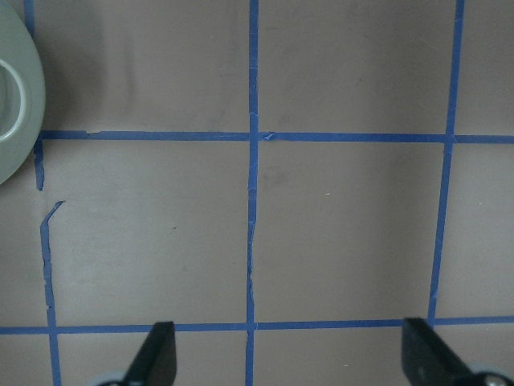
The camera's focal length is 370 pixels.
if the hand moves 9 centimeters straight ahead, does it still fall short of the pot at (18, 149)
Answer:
Yes
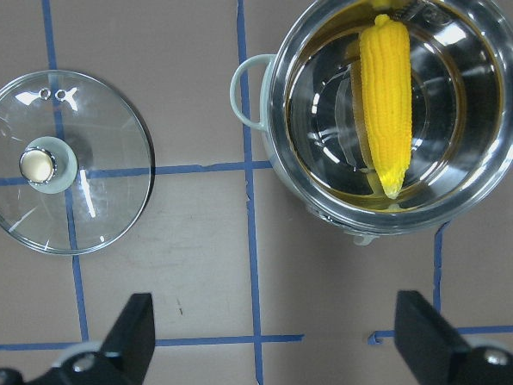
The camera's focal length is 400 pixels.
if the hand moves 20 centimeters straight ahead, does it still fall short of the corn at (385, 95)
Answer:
Yes
